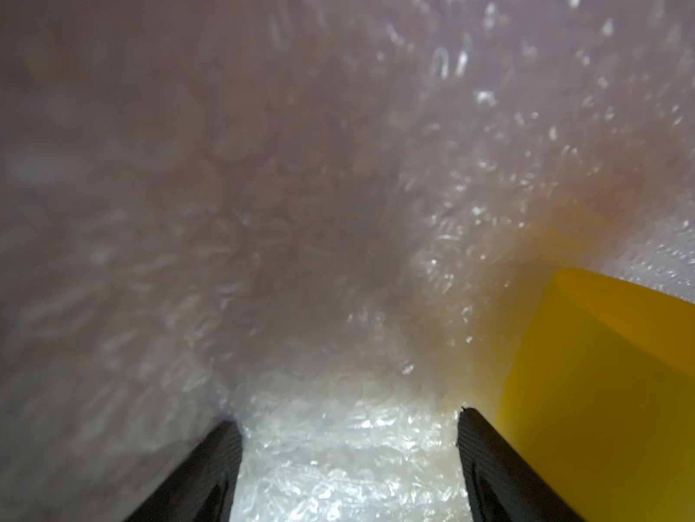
(1) If I drew a straight line from the sheet @ (333, 475) to point (230, 444), how long would it be? Use a full sentence.
Solution: In the real scene, the sheet @ (333, 475) and point (230, 444) are separated by 4.3 cm, point to point.
(2) Would the sheet @ (333, 475) be more than 17 cm from the camera in this shot? Reply YES or NO.
Solution: NO
(3) What's the distance from my viewpoint to point (374, 147)? Tell me briefly.
Solution: Point (374, 147) sits 7.0 cm from the camera.
(4) Which of these two is further from the camera: point (34, 62), point (391, 214)? Use a full sentence.
Solution: Out of point (34, 62) and point (391, 214), the one further from the camera is point (391, 214).
(5) What's farther from the viewpoint: point (400, 404) or point (230, 444)? Use a full sentence.
Solution: Of the two, point (400, 404) and point (230, 444), the farther is point (400, 404).
(6) How distant is point (6, 449) from point (499, 467)? Use a full sentence.
Solution: A straight line from point (499, 467) to point (6, 449) would be 12.1 cm long.
(7) Taking depth into account, what's the distance between point (391, 214) and point (374, 147)? Tell me briefly.
Solution: distance from point (391, 214) to point (374, 147) is roughly 1.6 cm
